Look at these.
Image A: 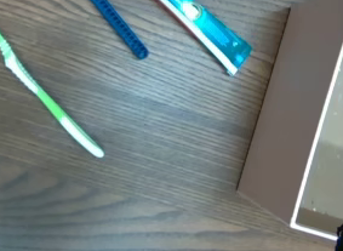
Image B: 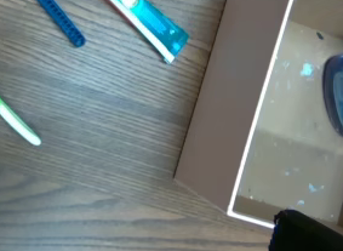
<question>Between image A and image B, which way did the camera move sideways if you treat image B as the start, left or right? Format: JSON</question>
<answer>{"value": "left"}</answer>
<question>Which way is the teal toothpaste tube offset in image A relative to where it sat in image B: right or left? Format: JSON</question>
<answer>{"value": "right"}</answer>
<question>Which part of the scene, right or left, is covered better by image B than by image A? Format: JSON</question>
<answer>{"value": "right"}</answer>
